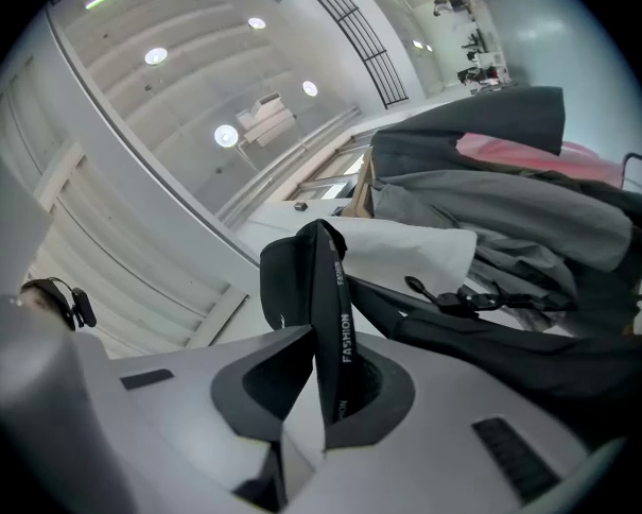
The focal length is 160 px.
What's the distance to the spot at pixel (198, 270) from the camera position?
4.1 feet
What's the distance to the spot at pixel (282, 181) from the camera position?
11.5 feet
What's the distance to the spot at pixel (360, 144) from the camera position?
11.8 feet
What's the distance to the spot at pixel (226, 172) from the camera position?
11.2 feet
What's the distance to the spot at pixel (170, 250) from the camera position?
3.4 feet
What's the distance to the spot at pixel (405, 278) from the camera position?
0.7 feet
